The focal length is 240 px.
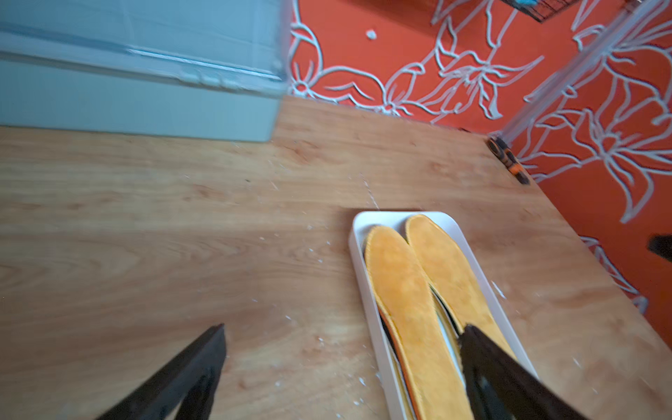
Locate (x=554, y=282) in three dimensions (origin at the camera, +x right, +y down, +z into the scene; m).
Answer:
(0.402, 0.140, 0.438)

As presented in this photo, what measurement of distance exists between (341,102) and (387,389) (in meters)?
0.507

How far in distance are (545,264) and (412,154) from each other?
0.326 m

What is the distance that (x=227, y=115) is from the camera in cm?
30.5

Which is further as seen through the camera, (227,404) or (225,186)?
(225,186)

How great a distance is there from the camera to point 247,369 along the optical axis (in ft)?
0.707

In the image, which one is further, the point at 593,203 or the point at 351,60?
the point at 593,203

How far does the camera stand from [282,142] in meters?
0.397

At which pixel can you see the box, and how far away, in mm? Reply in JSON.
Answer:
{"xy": [358, 254], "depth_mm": 291}

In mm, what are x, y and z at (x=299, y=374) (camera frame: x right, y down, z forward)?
(-39, 155, 227)

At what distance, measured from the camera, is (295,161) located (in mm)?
383

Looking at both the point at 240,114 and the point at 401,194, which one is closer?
the point at 240,114

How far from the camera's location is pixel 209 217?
0.924ft

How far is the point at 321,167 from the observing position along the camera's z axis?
15.62 inches

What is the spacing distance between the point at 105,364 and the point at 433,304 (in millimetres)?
313

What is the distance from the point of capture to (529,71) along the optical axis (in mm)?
632

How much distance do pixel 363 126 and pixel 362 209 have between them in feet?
0.709

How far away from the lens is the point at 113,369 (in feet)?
0.613
